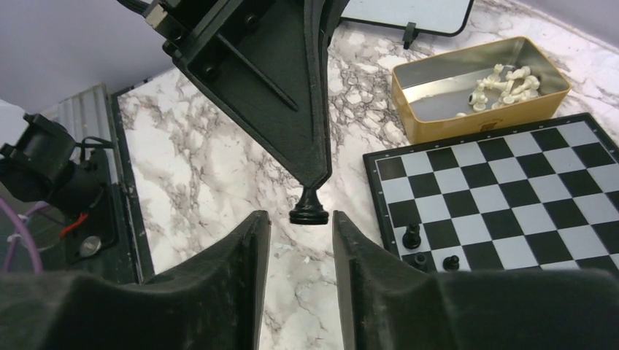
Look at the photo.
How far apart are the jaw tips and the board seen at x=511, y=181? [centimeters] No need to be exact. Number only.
31
